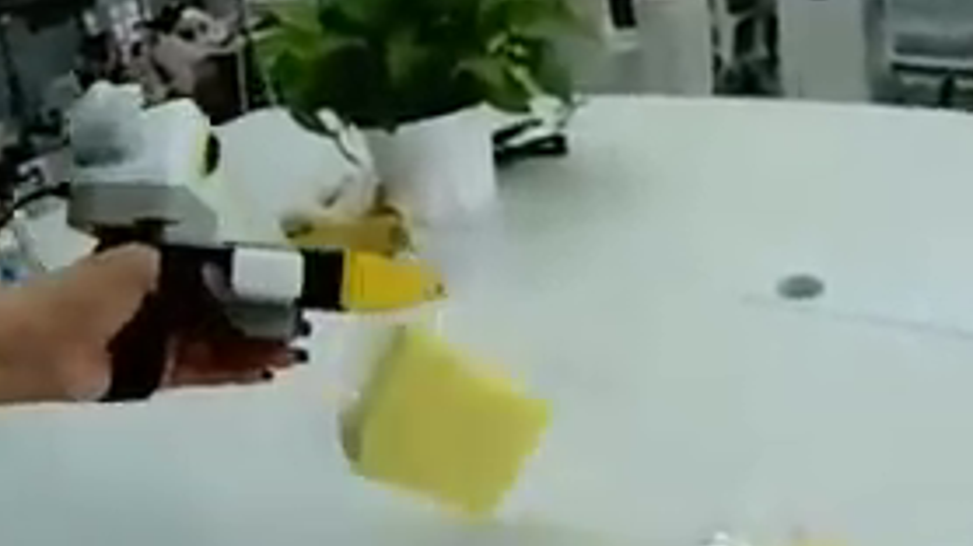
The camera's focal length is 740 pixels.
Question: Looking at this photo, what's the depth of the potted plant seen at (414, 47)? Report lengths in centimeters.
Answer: 69.7 cm

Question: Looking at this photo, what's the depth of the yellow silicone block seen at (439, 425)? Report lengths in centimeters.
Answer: 33.5 cm

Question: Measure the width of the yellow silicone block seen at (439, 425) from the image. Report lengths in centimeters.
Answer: 8.3 cm

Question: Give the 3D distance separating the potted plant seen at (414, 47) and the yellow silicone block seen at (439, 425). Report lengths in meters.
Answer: 0.481 m

